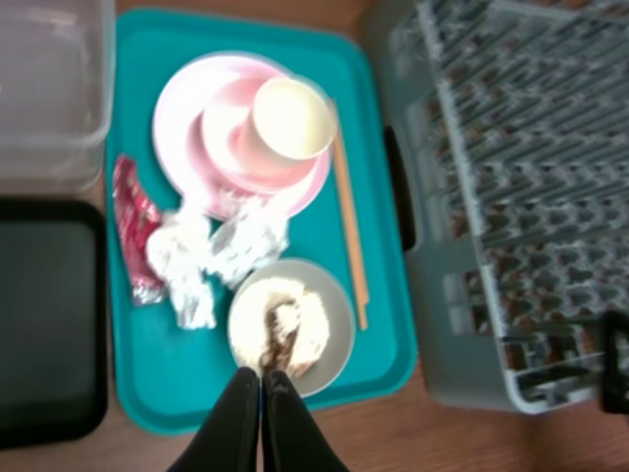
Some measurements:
What lateral offset do the fingertips have to make up to be aligned with the white cup?
=> Right by 0.9 inches
Do you need to move left to be aligned with the teal tray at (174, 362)?
=> Yes
how far to the pink bowl at (256, 175) from the fingertips
=> 13.3 inches
you're the gripper. is the small white bowl at (296, 269) less than 20 inches from your fingertips?
=> Yes
Estimate the straight-line distance from the gripper tips to the red wrapper.
=> 11.8 inches
How far forward, along the gripper's axis, is the white cup from the tips of the jaws?
=> 11.8 inches
Distance the end effector must still advance to draw level with the teal tray?
=> 8.7 inches
